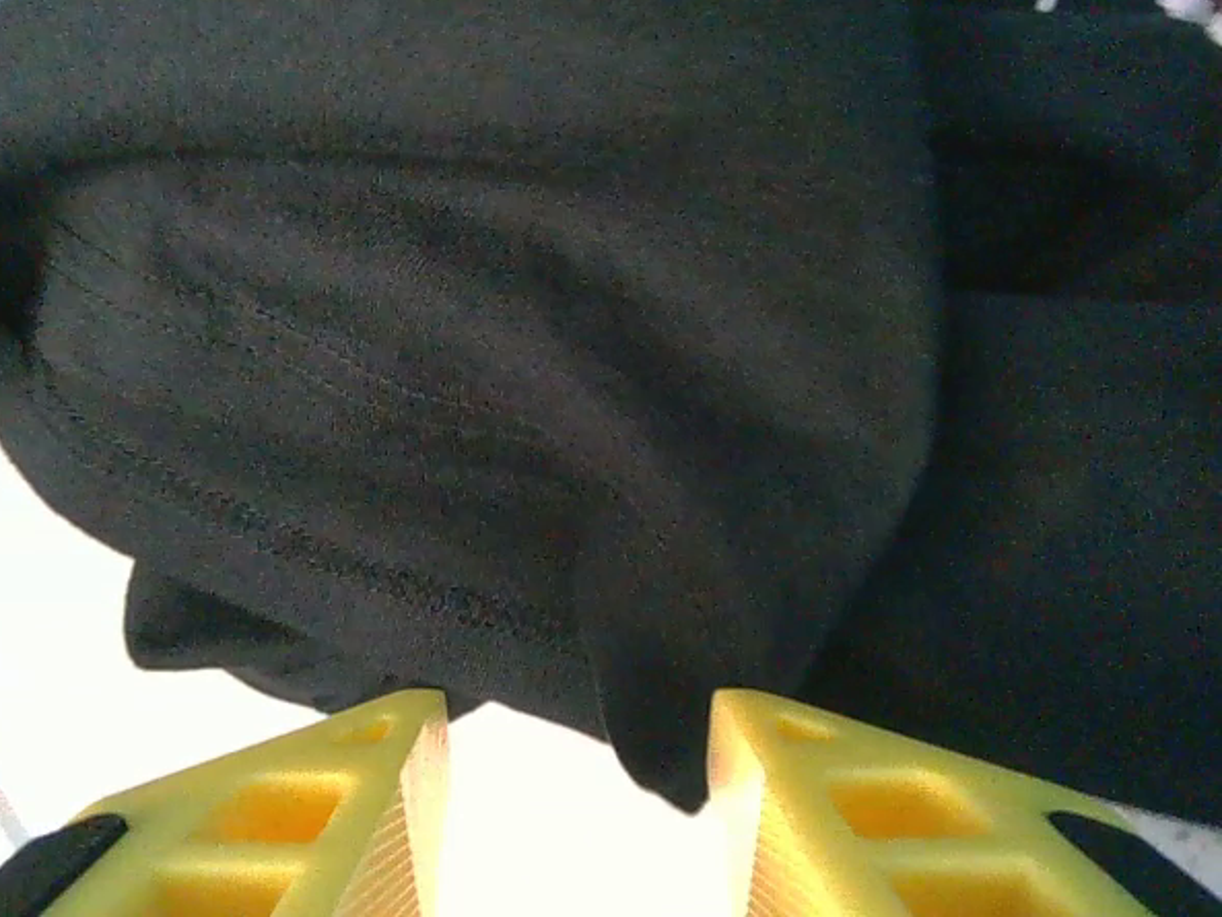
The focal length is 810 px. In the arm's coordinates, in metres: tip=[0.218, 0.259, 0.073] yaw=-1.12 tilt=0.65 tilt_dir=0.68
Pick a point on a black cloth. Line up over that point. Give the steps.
Black cloth: at (652, 361)
Where the gripper would land: (595, 710)
Error right in the picture ≈ 0.009 m
Error up in the picture ≈ 0.044 m
Picture right, in the arm's axes = (cos(yaw), sin(yaw)) = (cos(-1.12), sin(-1.12)) = (0.436, -0.900)
Picture up, in the arm's axes = (-sin(yaw), cos(yaw)) = (0.900, 0.436)
Move = error right × picture right + error up × picture up = 0.009 × (0.436, -0.900) + 0.044 × (0.900, 0.436) = (0.044, 0.011) m
Target = tip + move = (0.218, 0.259) + (0.044, 0.011) = (0.262, 0.270) m
Length of the move = √(0.044² + 0.011²) = 0.045 m
Lined up already (within 0.02 m)? 0.045 ≥ 0.02, so no
